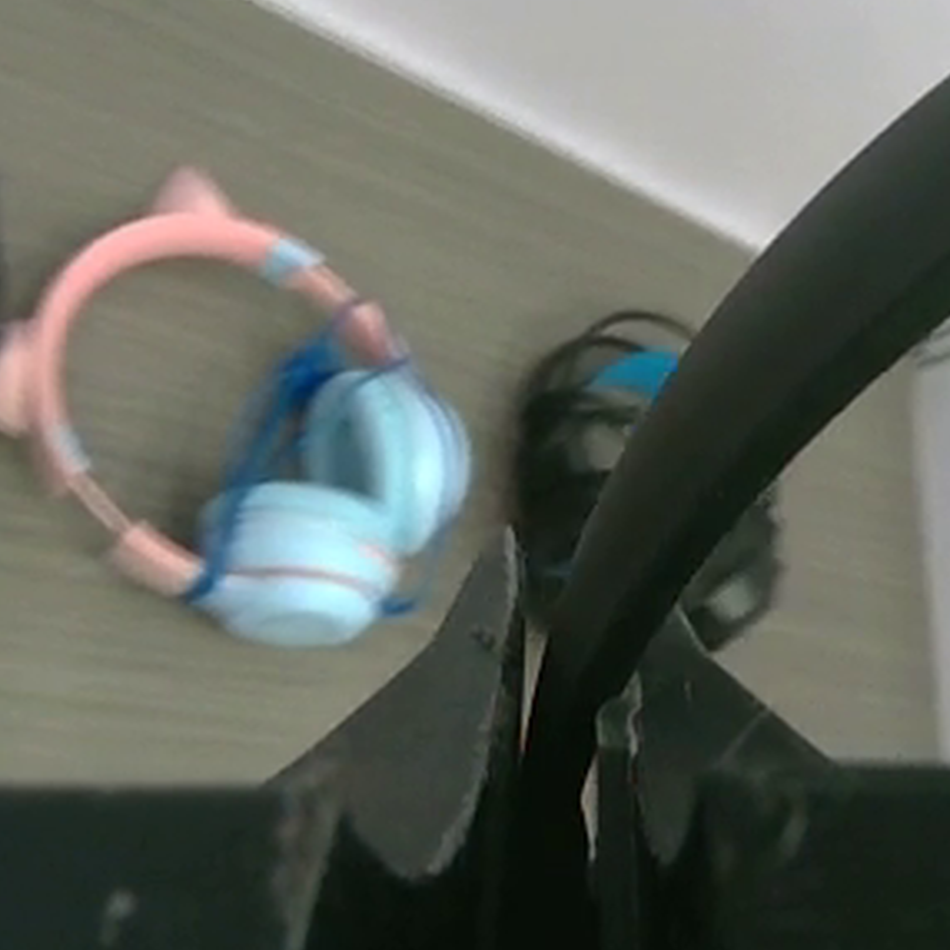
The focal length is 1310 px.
To fit around the headphones at (300, 563), the fingers should spread 19.7 centimetres.
The headphones at (300, 563) appears at a camera distance of 54.6 centimetres.
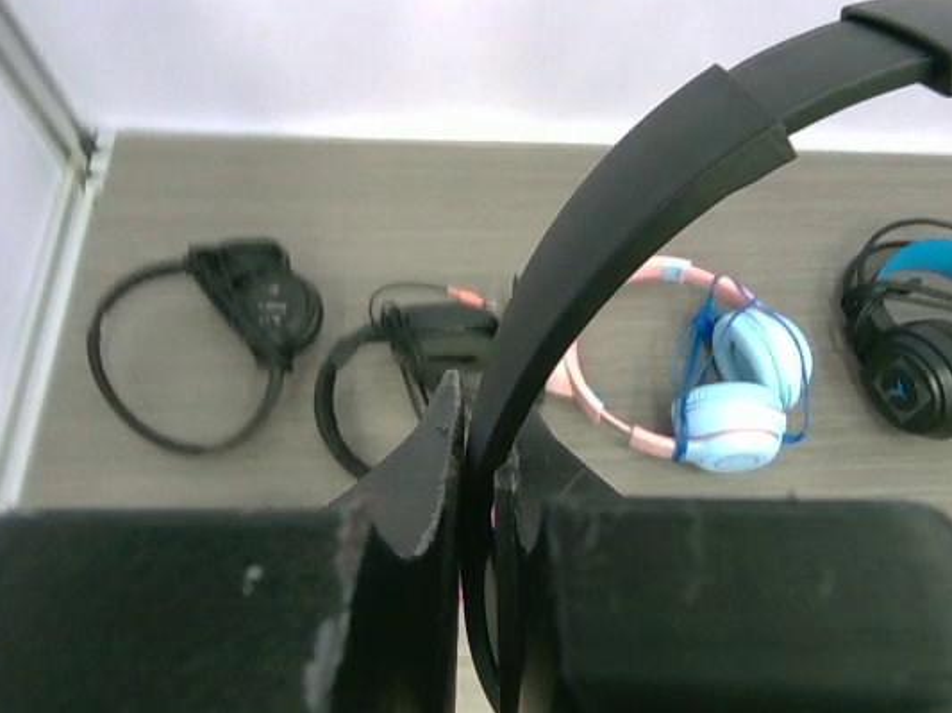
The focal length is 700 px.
To fit around the earcup at (733, 422), the fingers should spread 8.4 centimetres.
The headphones at (938, 379) appears at a camera distance of 54.5 centimetres.
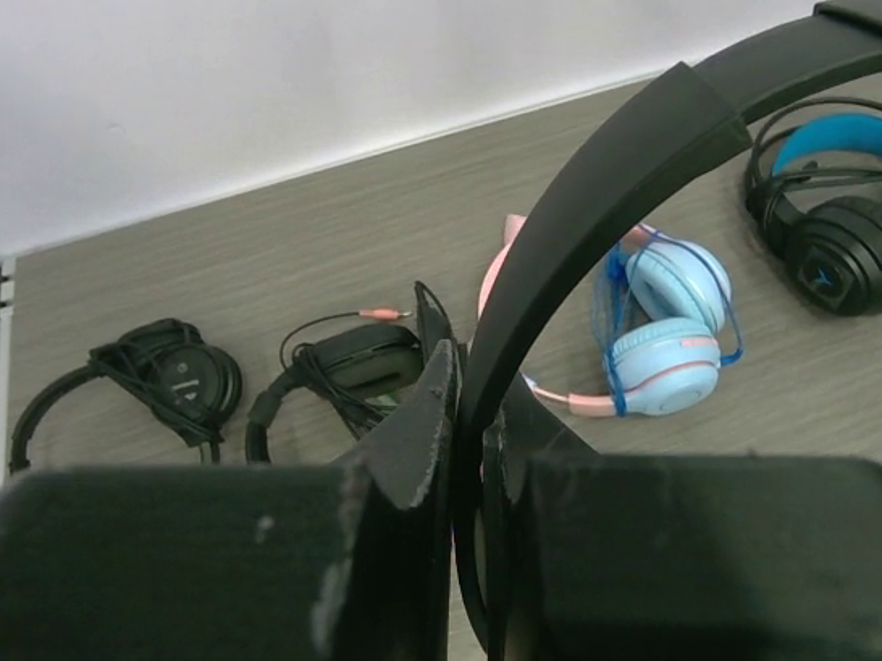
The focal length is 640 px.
The headphones at (860, 254) appears at a camera distance of 47.7 centimetres.
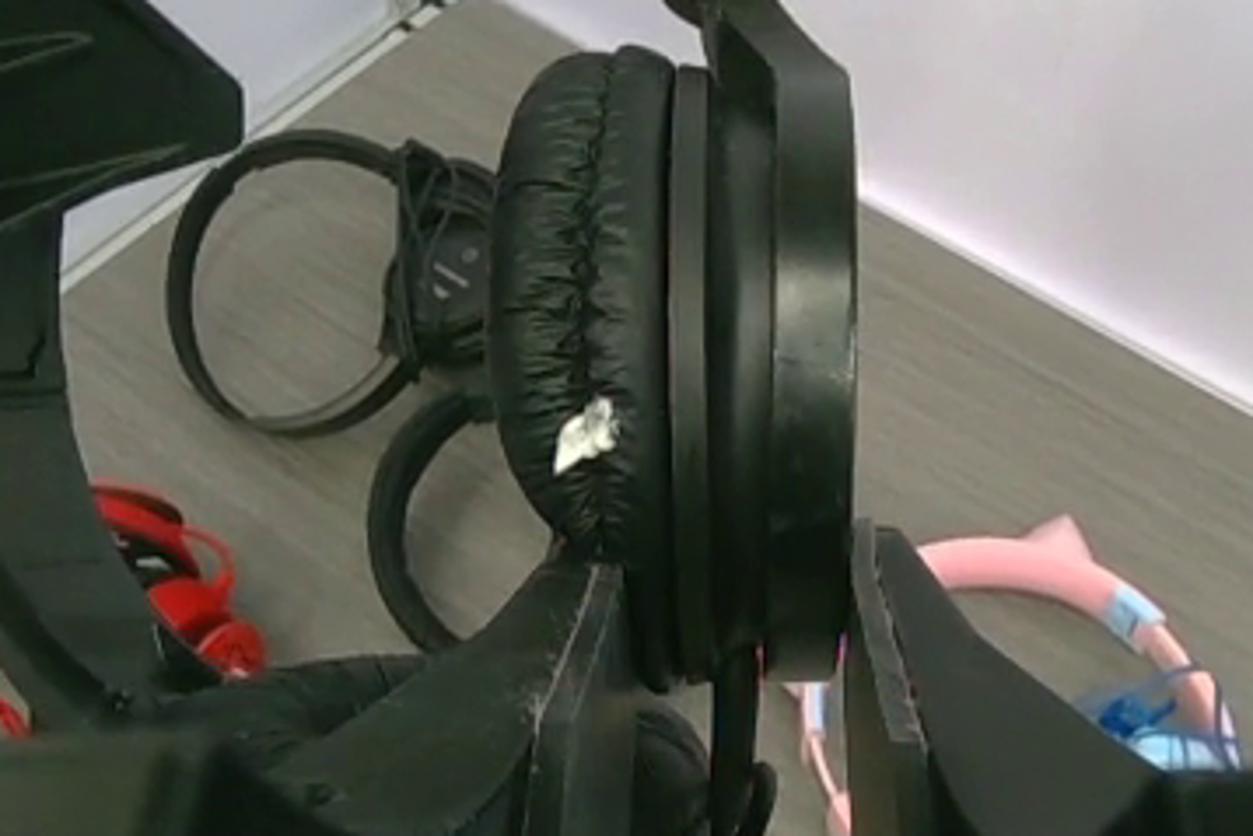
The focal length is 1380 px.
The earcup at (575, 271) appears at a camera distance of 12.9 centimetres.
